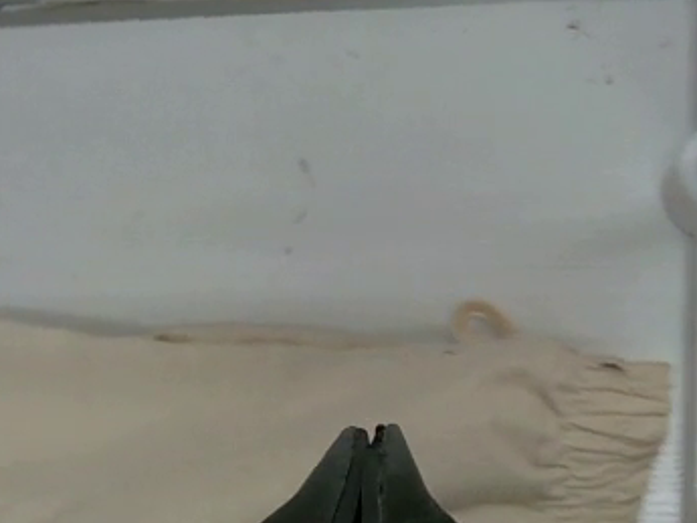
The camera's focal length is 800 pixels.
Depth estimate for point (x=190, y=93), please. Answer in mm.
about 497 millimeters
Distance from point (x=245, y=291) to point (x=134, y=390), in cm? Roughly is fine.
about 9 centimeters
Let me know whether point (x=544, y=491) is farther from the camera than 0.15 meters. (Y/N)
Y
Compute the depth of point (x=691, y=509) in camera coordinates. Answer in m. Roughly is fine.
about 0.32 meters
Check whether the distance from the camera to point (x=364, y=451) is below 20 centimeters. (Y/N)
Y
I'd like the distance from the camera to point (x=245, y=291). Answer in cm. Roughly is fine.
about 42 centimeters
